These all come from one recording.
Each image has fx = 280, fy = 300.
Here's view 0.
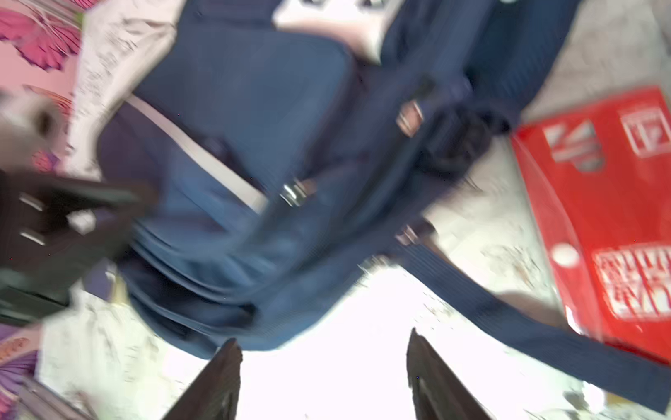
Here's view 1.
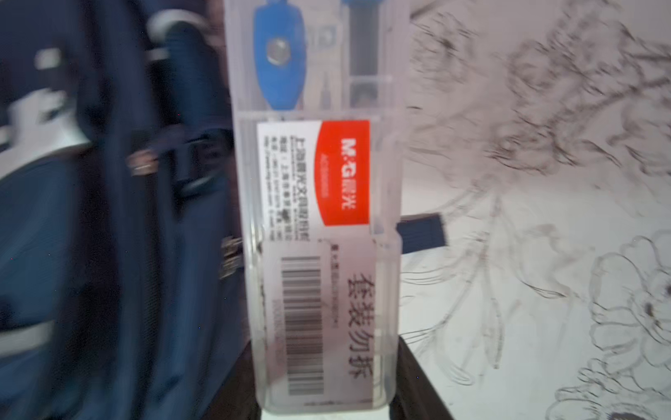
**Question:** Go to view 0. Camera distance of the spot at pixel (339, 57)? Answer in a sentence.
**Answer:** Judging by eye, the spot at pixel (339, 57) is 15.6 centimeters from the camera.

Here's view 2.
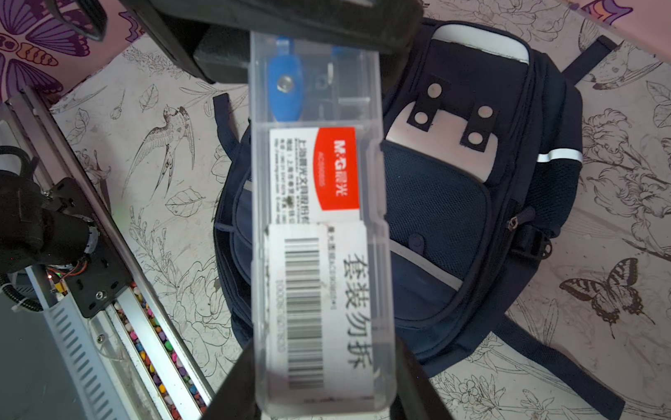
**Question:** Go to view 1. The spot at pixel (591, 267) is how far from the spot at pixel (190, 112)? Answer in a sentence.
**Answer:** The estimated distance from the spot at pixel (591, 267) to the spot at pixel (190, 112) is 31.2 centimeters.

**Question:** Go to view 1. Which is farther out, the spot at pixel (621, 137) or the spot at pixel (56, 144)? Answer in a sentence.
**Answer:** Of the spot at pixel (621, 137) and the spot at pixel (56, 144), the camera is farther from the spot at pixel (621, 137).

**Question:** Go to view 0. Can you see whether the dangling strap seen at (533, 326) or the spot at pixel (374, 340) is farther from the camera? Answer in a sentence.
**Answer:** Measured from the camera, the farther of the dangling strap seen at (533, 326) and the spot at pixel (374, 340) is the spot at pixel (374, 340).

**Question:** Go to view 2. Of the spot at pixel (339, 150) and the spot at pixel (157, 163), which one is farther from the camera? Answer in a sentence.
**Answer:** Between the spot at pixel (157, 163) and the spot at pixel (339, 150), the one lying at greater depth is the spot at pixel (157, 163).

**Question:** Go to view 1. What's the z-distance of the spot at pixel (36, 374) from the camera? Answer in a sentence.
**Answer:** The spot at pixel (36, 374) sits 16.1 centimeters from the camera.

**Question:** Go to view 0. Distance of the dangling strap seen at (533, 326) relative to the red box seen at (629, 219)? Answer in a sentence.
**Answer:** The dangling strap seen at (533, 326) lies at a distance from the red box seen at (629, 219) of about 8.1 centimeters.

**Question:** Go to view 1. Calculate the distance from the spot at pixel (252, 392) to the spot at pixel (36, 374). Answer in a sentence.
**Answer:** A string stretched from the spot at pixel (252, 392) to the spot at pixel (36, 374) would measure 18.1 centimeters.

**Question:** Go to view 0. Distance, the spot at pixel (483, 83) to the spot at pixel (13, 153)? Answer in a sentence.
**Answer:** The spot at pixel (483, 83) and the spot at pixel (13, 153) sit about 31.2 centimeters from each other.

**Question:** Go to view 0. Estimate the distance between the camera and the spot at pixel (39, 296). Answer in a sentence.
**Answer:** The spot at pixel (39, 296) lies at roughly 15.0 centimeters from the camera.

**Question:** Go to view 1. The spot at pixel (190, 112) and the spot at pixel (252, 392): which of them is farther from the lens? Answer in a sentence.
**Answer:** For the spot at pixel (190, 112) versus the spot at pixel (252, 392), the deeper object is the spot at pixel (190, 112).

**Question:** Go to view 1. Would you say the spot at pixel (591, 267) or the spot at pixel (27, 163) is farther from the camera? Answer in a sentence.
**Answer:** From the camera's viewpoint, the farther of the spot at pixel (591, 267) and the spot at pixel (27, 163) is the spot at pixel (591, 267).

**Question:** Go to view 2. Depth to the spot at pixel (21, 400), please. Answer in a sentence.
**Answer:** Relative to the camera, the spot at pixel (21, 400) sits at a depth of 34.3 centimeters.

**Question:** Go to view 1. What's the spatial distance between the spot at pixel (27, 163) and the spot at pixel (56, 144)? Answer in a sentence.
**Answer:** The spot at pixel (27, 163) and the spot at pixel (56, 144) are 2.4 centimeters apart.

